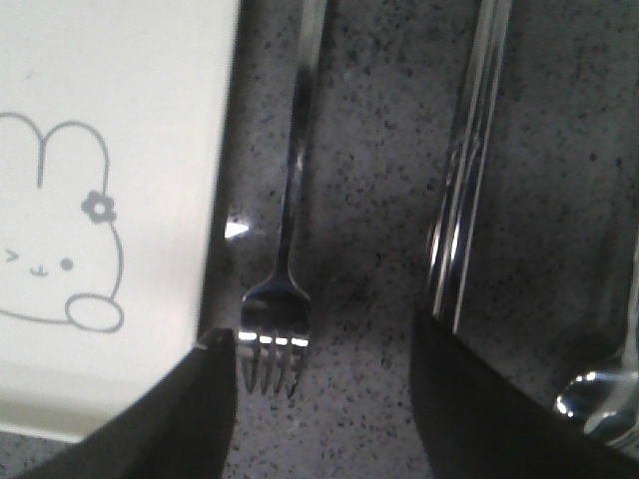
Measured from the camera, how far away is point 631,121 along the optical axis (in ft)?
0.543

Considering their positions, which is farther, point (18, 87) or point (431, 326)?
point (18, 87)

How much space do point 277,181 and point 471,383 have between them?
10.4cm

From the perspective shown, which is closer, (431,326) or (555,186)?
(431,326)

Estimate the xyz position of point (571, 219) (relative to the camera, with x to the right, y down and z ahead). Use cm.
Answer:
(8.8, -0.3, 17.1)

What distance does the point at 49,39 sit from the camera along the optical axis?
0.164 m

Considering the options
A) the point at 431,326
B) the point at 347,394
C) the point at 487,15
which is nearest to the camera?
the point at 431,326

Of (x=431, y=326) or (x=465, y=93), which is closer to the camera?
(x=431, y=326)

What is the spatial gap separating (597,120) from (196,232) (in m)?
0.141

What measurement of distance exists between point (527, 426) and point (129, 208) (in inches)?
5.63

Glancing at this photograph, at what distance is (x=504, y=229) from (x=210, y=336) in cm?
11.3

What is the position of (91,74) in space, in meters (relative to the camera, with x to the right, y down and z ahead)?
(-0.075, -0.051, 0.166)

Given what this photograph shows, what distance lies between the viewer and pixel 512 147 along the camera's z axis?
0.167 metres

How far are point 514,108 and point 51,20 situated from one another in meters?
0.156

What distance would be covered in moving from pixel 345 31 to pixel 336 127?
0.031 m

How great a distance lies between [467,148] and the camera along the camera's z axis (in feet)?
0.547

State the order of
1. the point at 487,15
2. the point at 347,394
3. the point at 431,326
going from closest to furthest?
the point at 431,326
the point at 487,15
the point at 347,394

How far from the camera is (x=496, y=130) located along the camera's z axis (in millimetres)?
167

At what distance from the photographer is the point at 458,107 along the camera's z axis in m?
0.165

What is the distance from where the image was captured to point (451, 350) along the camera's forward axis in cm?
9.6

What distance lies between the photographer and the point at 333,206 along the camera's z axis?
0.172 meters

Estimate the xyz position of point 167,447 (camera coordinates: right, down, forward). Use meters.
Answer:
(-0.021, 0.031, 0.070)

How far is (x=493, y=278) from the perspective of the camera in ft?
0.572
